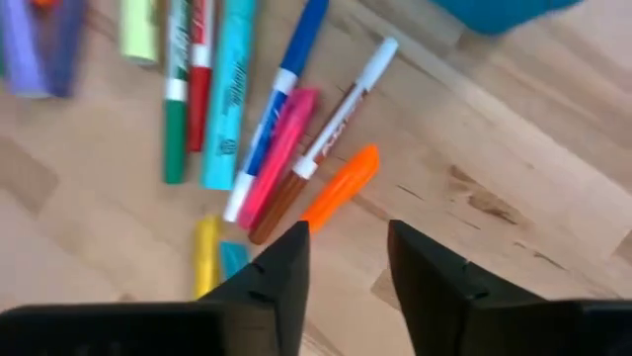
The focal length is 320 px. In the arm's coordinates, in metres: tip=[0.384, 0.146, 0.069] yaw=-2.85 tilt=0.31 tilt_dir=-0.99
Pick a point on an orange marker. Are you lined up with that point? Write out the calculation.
Orange marker: pixel (342, 188)
Where the gripper would land: (348, 203)
Gap right in the picture: about -0.003 m
Gap up in the picture: about 0.009 m
Picture right, in the arm's axes = (cos(yaw), sin(yaw)) = (cos(-2.85), sin(-2.85)) = (-0.958, -0.287)
Picture up, in the arm's axes = (-sin(yaw), cos(yaw)) = (0.287, -0.958)
Move = gap right * picture right + gap up * picture up = -0.003 * (-0.958, -0.287) + 0.009 * (0.287, -0.958) = (0.005, -0.008) m
Target = tip + move = (0.384, 0.146) + (0.005, -0.008) = (0.389, 0.138) m
Length of the move = sqrt(0.005^2 + (-0.008)^2) = 0.009 m
Lined up (within 0.02 m)? 0.009 < 0.02, so yes
